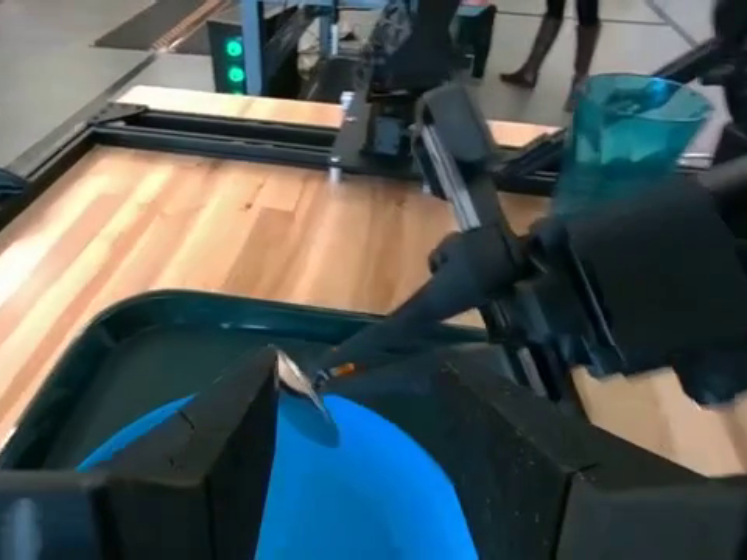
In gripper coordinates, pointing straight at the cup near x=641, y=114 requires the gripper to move up.
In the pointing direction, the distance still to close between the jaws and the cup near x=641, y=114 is 28.3 centimetres.
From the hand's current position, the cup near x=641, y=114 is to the right.
